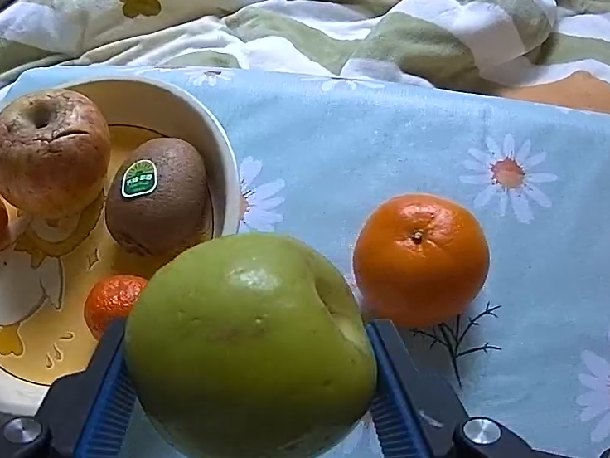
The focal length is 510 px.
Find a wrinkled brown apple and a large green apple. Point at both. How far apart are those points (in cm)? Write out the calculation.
Wrinkled brown apple: at (50, 144), depth: about 23.5 cm
Large green apple: at (248, 347), depth: about 8.5 cm
Offset across the image: about 11.0 cm
Depth offset = 23.5 - 8.5 = 15.0 cm
Distance = sqrt(offset across the image^2 + depth offset^2) = sqrt(11.0^2 + 15.0^2) = 18.6 cm
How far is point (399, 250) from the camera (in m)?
0.195
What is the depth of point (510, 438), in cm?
7.0
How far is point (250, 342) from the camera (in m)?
0.085
